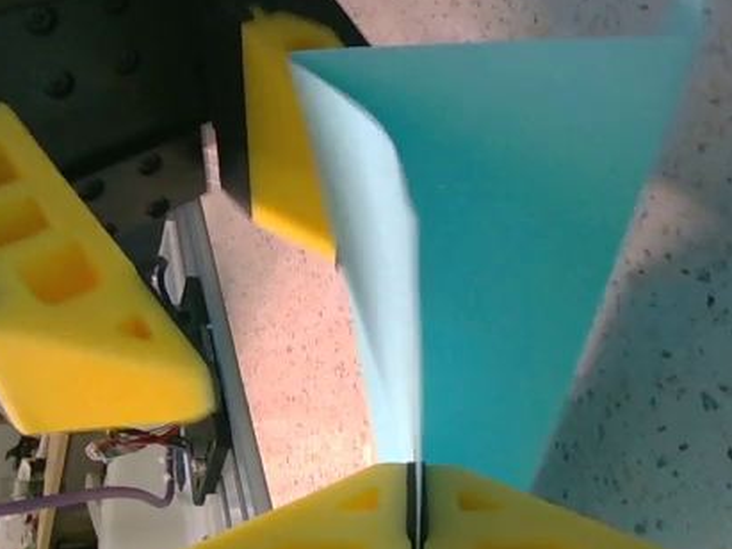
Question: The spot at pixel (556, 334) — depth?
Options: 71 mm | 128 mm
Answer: 128 mm

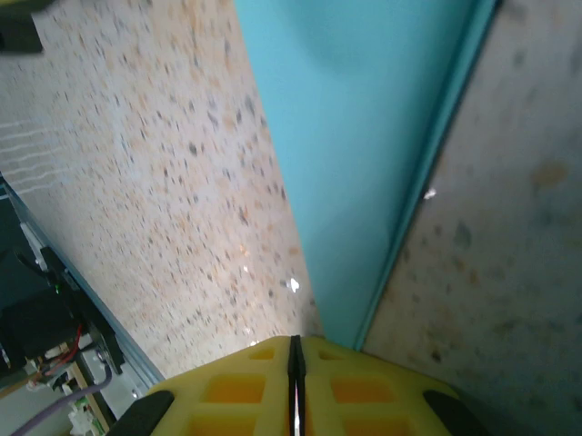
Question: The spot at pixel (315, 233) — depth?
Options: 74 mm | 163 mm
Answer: 74 mm

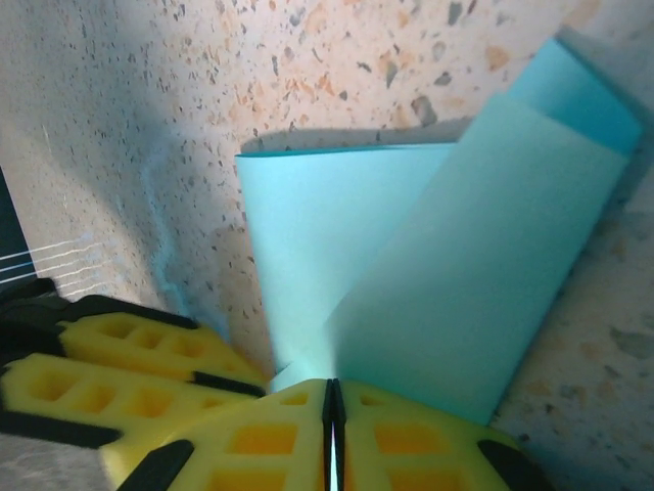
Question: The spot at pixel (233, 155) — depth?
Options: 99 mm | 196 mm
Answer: 99 mm

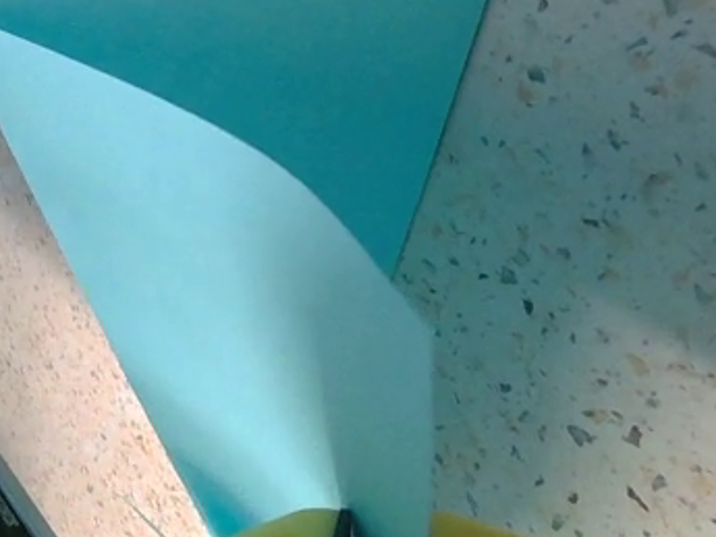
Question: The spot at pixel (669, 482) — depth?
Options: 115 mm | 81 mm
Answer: 115 mm

